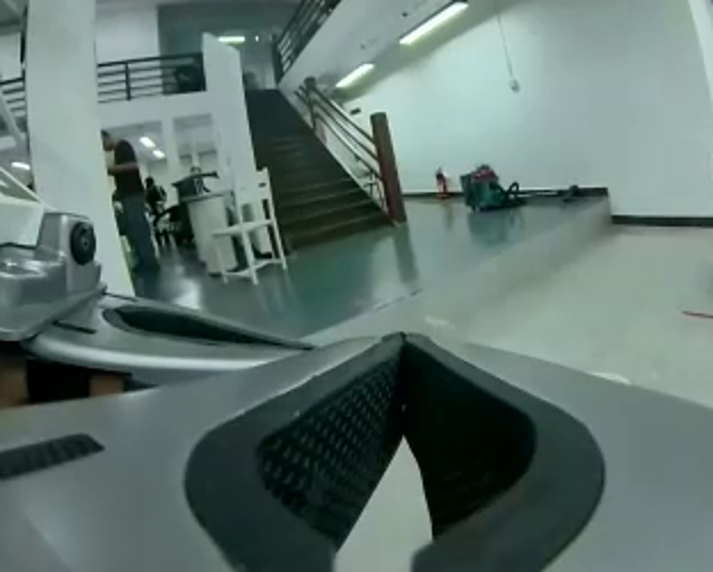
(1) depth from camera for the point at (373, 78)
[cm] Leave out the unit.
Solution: 553.0
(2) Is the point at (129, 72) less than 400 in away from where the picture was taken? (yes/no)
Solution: Yes.
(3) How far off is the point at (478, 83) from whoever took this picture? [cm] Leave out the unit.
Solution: 349.6
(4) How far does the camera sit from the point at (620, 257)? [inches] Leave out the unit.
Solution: 82.5
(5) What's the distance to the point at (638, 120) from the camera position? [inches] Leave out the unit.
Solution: 82.3
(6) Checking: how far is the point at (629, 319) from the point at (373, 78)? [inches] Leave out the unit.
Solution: 228.9
